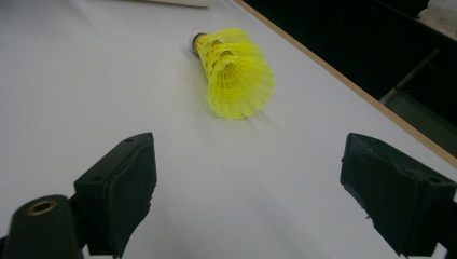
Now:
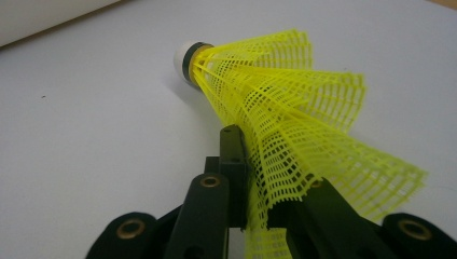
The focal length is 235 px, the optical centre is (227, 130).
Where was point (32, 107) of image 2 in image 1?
[121, 27]
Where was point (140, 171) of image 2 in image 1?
[179, 68]
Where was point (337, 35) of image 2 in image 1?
[277, 60]
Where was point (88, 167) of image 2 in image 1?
[153, 58]
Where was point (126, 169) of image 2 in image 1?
[172, 65]
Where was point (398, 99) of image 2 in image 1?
[294, 88]
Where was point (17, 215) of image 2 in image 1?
[120, 61]
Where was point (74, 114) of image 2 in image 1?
[145, 38]
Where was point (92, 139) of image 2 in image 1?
[154, 50]
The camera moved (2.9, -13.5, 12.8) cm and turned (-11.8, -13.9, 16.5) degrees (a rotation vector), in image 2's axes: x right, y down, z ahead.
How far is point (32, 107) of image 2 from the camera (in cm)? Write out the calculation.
Match in image 1: (121, 27)
Lens distortion: small
With the camera's turn undone = (121, 27) rotated by (11.8, 13.9, -16.5) degrees = (145, 5)
Parallax in x = 145 - 32 = 113 px
Pixels from centre = 145 - 227 = -82 px
Depth = (focal length * move right - pixels from centre * move ahead) / parallax = (235 * 2.9 - (-82) * 12.8) / 113 = (681.5 - (-1049.6)) / 113 = 1731.1 / 113 = 15.3 cm
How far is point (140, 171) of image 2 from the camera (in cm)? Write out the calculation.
Match in image 1: (179, 68)
Lens distortion: small
With the camera's turn undone = (179, 68) rotated by (11.8, 13.9, -16.5) degrees = (211, 25)
Parallax in y = 25 - 171 = -146 px
Pixels from centre = 25 - 130 = -105 px
Depth = (focal length * move down - pixels from centre * move ahead) / parallax = (235 * (-13.5) - (-105) * 12.8) / (-146) = (-3172.5 - (-1344)) / (-146) = -1828.5 / (-146) = 12.5 cm
